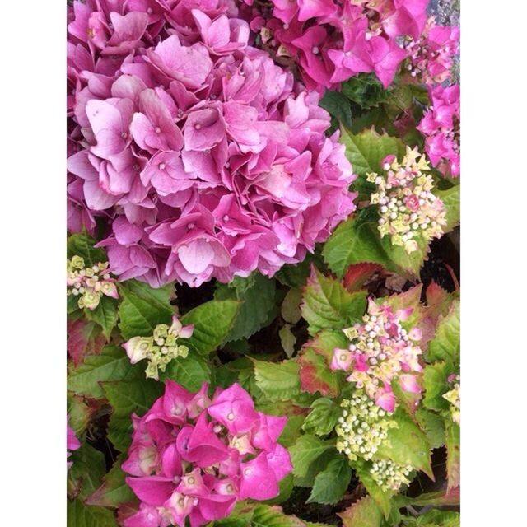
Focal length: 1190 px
Can u tell how long the pale green flower cluster at (159,347) is
[centimeters] Tell me briefly.
Lengthwise, the pale green flower cluster at (159,347) comes in at around 4.7 cm.
I need the width of the cluster of white buds at (381,354). [centimeters] Tell me briefly.
The breadth of the cluster of white buds at (381,354) is about 6.3 cm.
